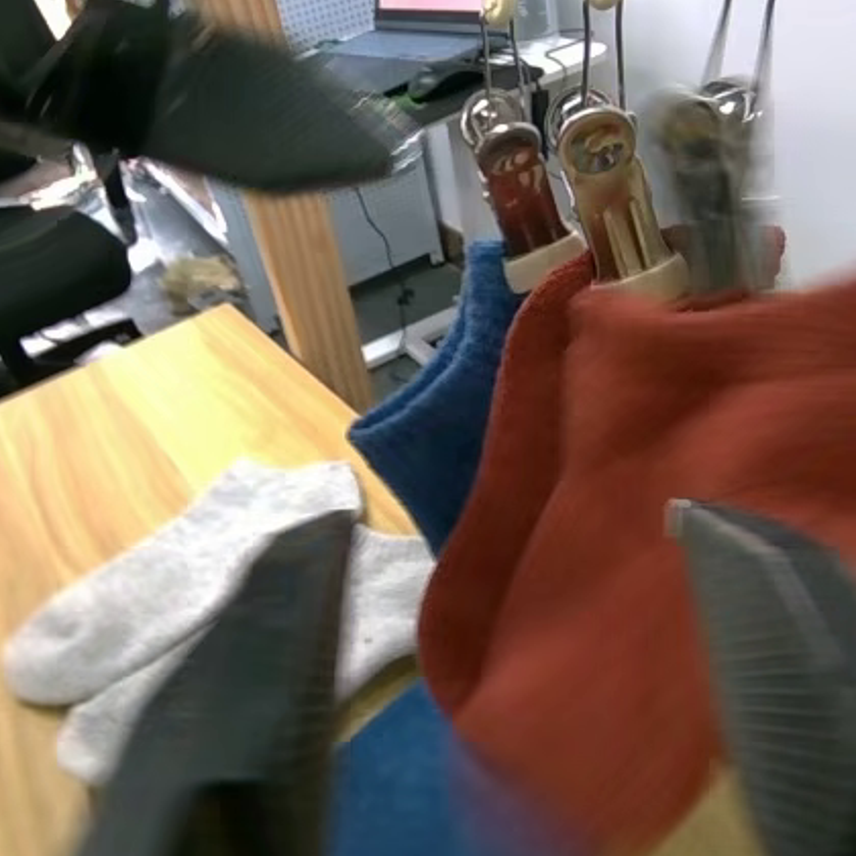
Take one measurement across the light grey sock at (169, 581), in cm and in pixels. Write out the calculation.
Physical size ≈ 20.8 cm
Endpoints: (17, 694), (331, 463)
Size in pixels = √((331 - 17)² + (694 - 463)²) = 390 px
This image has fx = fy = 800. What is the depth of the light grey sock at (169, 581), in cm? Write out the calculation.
Distance from the camera = focal length × physical size / size in pixels = 800 × 20.8 / 390 = 42.7 cm
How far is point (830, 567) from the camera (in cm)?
7.8
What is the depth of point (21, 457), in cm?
57.0
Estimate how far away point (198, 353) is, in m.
0.653
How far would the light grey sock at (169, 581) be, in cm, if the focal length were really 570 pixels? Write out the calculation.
Distance from the camera = focal length × physical size / size in pixels = 570 × 20.8 / 390 = 30.4 cm
